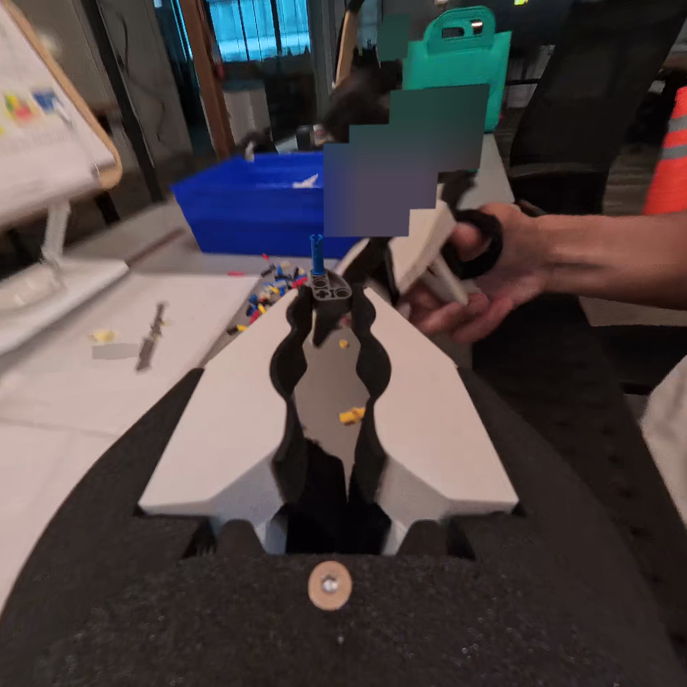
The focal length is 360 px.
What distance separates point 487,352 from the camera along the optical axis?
1.010ft

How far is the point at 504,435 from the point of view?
0.08 meters

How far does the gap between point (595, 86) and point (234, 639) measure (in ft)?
4.54

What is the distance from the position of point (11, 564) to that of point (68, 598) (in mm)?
239

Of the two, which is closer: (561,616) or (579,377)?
(561,616)

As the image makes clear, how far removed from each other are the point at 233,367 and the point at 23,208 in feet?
1.47

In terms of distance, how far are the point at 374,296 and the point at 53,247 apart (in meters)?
0.58

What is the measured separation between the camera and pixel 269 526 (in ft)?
0.69

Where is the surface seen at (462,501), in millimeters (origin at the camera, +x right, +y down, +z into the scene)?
(21, 28, 66)

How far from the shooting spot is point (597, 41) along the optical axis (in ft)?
3.25

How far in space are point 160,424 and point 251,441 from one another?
0.02 m

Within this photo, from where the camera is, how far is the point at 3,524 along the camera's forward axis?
0.23 m

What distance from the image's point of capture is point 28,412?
308 millimetres

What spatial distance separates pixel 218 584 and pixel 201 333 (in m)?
0.36

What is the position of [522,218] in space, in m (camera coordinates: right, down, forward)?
(0.124, -0.087, 0.251)

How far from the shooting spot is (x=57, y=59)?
140.94 inches

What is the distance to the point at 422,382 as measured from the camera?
0.09 m

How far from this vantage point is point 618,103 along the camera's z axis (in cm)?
91.0

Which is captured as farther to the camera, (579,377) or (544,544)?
(579,377)

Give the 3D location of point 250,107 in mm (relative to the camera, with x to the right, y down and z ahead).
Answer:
(-1235, -3148, 4698)
